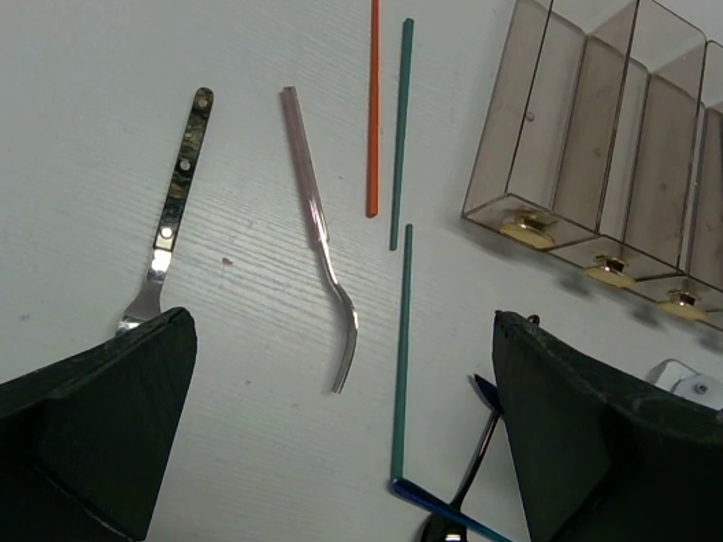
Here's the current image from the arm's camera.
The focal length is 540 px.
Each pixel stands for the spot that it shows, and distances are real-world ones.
Distance (the spot at (297, 440), the spot at (41, 40)) - 0.30m.
depth at the spot at (195, 192) - 0.35m.
the spot at (36, 400)-the spot at (455, 101) closer to camera - The spot at (36, 400).
